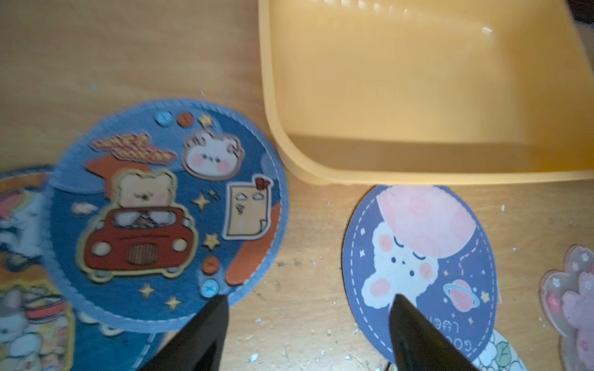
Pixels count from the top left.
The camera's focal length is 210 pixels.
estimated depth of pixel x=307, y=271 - 18.4 centimeters
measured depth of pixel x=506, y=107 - 28.0 centimeters
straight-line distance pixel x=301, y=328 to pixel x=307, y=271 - 4.2 centimeters
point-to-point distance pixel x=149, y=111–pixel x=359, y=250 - 22.3 centimeters
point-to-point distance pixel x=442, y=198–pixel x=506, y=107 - 17.3 centimeters
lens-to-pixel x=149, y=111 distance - 18.3 centimeters
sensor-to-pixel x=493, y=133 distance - 26.6 centimeters
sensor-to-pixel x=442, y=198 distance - 22.9 centimeters
